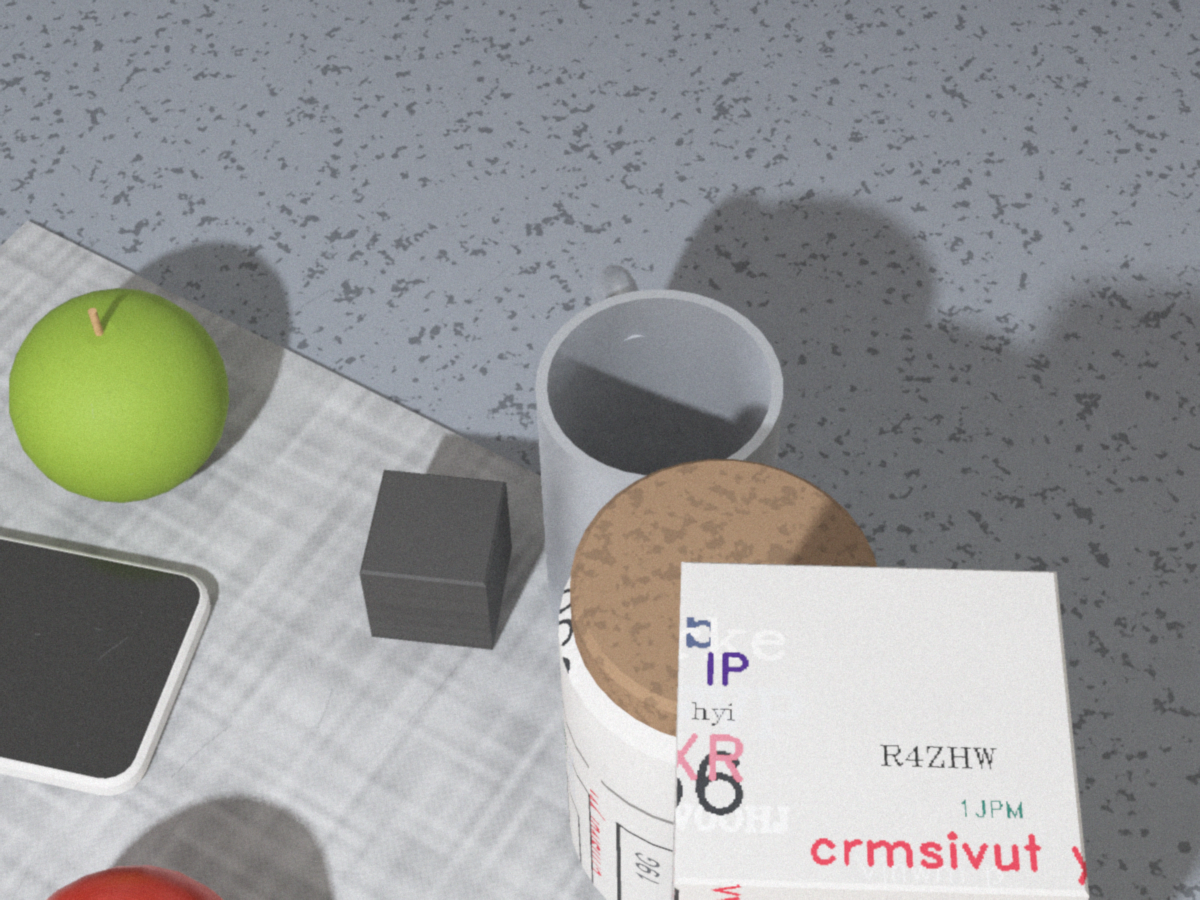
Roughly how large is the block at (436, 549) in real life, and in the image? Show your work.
Actual size ~ 5.0 cm
Edges: (426, 642), (444, 476)
Size in the image = sqrt((444 - 426)**2 + (642 - 476)**2) = 167 px
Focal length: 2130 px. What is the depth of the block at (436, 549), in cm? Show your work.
Distance = focal length * actual size / size in the image = 2130 * 5.0 / 167 = 63.8 cm
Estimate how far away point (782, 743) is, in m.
0.391
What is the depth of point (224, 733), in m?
0.622
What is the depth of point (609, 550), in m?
0.507
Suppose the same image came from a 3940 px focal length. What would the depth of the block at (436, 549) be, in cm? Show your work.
Distance = focal length * actual size / size in the image = 3940 * 5.0 / 167 = 118.0 cm
